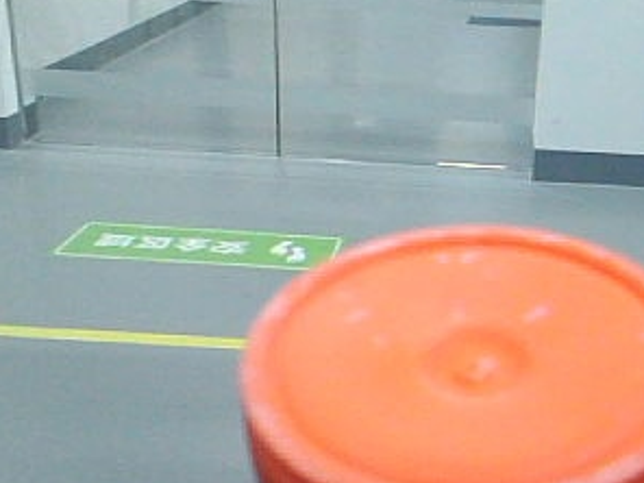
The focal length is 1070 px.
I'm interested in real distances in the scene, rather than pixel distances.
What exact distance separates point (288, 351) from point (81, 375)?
237.1 centimetres

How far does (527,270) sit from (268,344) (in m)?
0.026

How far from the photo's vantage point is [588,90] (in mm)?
3673

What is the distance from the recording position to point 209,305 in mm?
2744

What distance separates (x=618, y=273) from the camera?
102mm

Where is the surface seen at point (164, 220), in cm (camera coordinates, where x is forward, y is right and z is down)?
(337.4, -47.2, -6.0)

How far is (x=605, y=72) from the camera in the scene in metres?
3.646

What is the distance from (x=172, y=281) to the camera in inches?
114.26

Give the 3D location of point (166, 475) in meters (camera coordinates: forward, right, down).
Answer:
(1.994, -0.280, 0.426)

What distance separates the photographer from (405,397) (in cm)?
9.1

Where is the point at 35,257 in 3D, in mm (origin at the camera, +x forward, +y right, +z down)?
(3032, -758, 48)

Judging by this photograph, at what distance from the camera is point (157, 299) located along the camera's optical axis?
9.125ft

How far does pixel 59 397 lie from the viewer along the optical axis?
2297 mm

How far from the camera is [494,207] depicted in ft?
11.624
